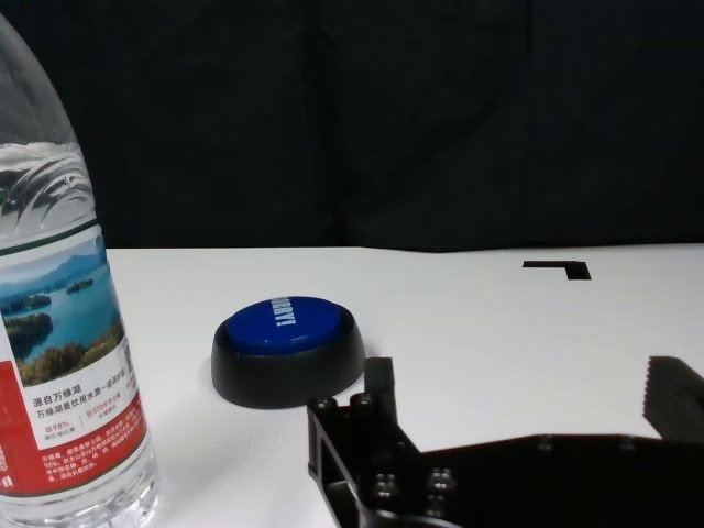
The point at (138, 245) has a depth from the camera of 64.9 cm.
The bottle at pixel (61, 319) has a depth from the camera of 22.3 cm.
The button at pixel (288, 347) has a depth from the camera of 34.3 cm.
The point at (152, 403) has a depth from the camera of 36.5 cm.
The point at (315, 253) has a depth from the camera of 59.5 cm.
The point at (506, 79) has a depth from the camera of 50.8 cm.
